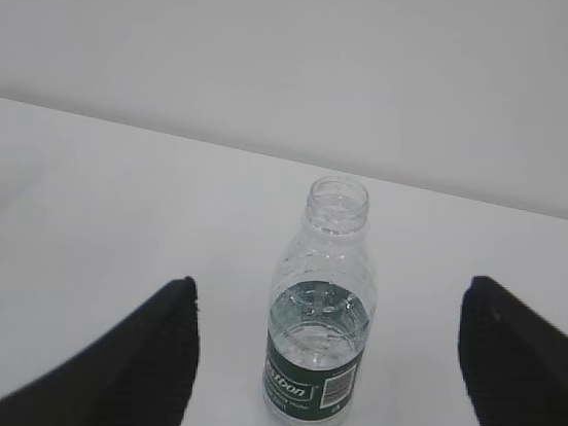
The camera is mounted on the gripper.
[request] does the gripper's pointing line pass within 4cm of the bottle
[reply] Nope.
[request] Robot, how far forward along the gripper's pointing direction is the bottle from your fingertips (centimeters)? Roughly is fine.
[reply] Something like 11cm.
